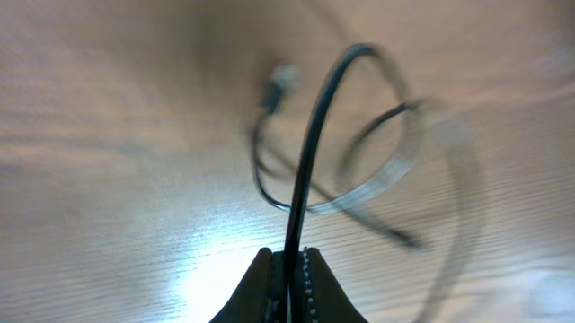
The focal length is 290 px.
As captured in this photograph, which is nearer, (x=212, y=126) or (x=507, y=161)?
(x=212, y=126)

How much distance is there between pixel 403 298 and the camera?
0.26 m

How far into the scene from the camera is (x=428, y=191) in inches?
9.92

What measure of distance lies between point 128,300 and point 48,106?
140 mm

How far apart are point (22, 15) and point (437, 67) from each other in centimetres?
29.5

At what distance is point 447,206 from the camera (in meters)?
0.26

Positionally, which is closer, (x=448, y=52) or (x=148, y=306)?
(x=148, y=306)

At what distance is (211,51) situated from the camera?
202mm

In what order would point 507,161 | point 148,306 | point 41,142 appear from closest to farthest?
point 41,142 → point 148,306 → point 507,161

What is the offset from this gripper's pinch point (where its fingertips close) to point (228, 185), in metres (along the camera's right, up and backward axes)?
(-0.043, 0.017, -0.118)

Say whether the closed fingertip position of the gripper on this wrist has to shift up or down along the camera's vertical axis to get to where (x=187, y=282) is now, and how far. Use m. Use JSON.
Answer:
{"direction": "down", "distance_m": 0.054}

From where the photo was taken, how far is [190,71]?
0.20 metres

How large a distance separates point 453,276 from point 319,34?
244 millimetres

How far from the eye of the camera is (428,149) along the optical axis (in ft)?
0.81

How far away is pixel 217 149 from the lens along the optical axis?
20.9 cm

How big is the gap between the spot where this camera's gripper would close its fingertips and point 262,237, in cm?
13.1

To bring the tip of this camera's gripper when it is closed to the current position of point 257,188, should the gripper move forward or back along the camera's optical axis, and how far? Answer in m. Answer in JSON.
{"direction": "forward", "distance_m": 0.123}

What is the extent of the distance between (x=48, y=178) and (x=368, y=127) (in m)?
0.23

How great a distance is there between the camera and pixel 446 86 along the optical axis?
0.25 meters

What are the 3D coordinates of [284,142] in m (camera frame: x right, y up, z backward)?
(-0.004, 0.015, -0.220)

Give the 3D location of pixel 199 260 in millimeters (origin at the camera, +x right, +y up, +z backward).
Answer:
(-66, -72, -213)

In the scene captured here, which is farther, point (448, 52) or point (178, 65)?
point (448, 52)

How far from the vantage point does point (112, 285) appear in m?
0.20

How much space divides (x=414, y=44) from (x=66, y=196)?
0.917ft

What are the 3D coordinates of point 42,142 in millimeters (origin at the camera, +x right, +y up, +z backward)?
(-158, 13, -184)

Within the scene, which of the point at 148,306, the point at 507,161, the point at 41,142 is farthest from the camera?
the point at 507,161

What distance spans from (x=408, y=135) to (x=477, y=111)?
7.2cm
